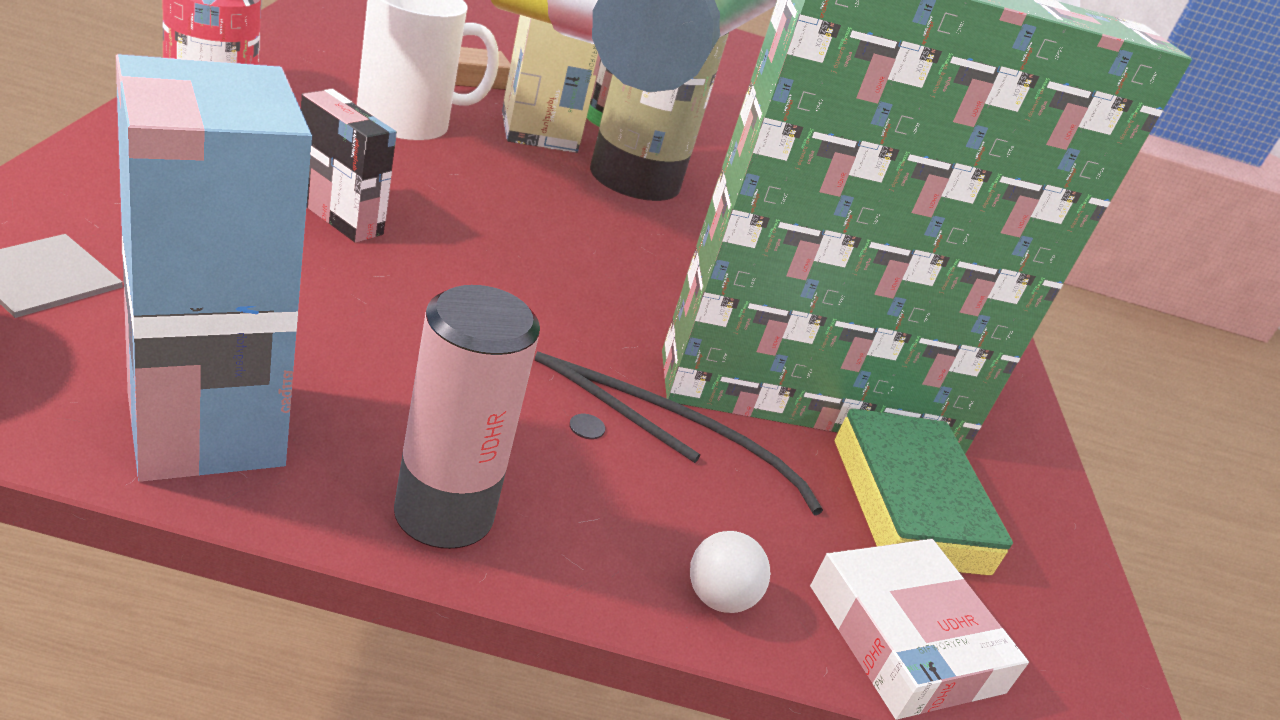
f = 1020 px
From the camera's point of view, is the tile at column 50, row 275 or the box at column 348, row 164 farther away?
The box, I'd say.

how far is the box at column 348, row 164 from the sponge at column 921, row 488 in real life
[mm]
The distance is about 445 mm.

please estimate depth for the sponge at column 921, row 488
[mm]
About 625 mm.

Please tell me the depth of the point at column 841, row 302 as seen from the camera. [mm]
The point at column 841, row 302 sits about 640 mm away.

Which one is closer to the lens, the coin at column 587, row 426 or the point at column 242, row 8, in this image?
That would be the coin at column 587, row 426.

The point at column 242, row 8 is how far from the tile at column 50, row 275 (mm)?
Around 294 mm, point to point.

